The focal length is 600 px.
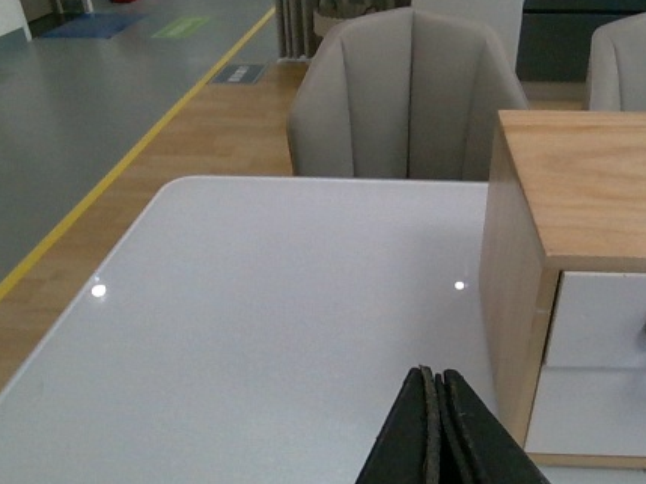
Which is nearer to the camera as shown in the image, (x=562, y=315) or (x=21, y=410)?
(x=562, y=315)

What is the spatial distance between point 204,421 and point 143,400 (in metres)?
0.068

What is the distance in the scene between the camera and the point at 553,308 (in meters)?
0.384

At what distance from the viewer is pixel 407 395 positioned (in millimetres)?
88

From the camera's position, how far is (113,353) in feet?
2.094

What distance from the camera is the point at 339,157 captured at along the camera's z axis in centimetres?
106.5

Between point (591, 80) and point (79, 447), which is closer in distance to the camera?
point (79, 447)

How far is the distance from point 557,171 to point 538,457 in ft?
0.752

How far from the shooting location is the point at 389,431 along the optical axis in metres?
0.080

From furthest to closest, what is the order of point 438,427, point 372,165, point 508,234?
1. point 372,165
2. point 508,234
3. point 438,427

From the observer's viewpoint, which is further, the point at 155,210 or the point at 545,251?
the point at 155,210

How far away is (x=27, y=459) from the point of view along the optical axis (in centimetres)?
52.6

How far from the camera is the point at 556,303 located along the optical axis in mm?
377

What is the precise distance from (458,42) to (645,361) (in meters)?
0.784

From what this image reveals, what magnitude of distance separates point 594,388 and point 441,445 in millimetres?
385

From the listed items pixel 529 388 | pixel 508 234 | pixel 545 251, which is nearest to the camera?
pixel 545 251

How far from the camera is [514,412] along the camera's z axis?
1.472 ft

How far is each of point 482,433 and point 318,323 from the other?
0.588 m

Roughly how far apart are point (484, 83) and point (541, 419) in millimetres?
754

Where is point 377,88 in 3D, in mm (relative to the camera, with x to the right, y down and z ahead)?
(98, -271, 1070)

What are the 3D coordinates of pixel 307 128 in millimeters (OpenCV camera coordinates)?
(-23, -188, 1019)

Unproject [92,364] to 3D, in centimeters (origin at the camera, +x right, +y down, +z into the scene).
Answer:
(-23.1, 12.4, 62.4)

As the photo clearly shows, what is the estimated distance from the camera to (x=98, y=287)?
0.743 meters
